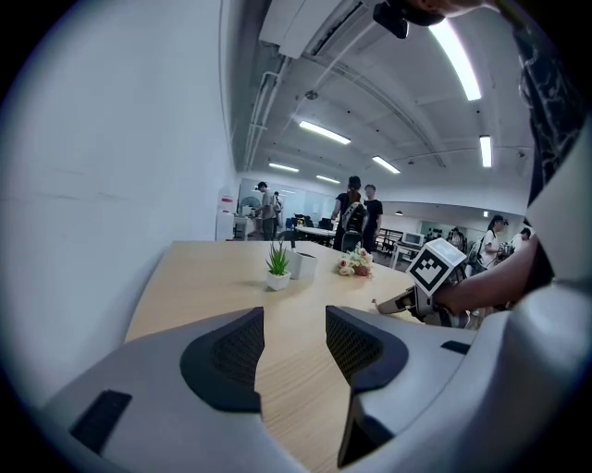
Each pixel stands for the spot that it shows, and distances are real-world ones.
The estimated distance from the spot at pixel (212, 206) to the spot at pixel (349, 200) is 1.95 meters.
The spot at pixel (212, 206) appears at a camera distance of 1.84 meters.
Seen from the camera, the spot at pixel (325, 125) lies further off than the spot at pixel (257, 116) by about 1.03 meters.
When the spot at pixel (349, 200) and the spot at pixel (186, 282) are compared by distance to the camera, the closer is the spot at pixel (186, 282).
Between the spot at pixel (186, 282) and the spot at pixel (401, 317), the distance is 0.58 meters.
The actual distance between the spot at pixel (257, 116) and the spot at pixel (299, 301) is close to 3.18 meters.
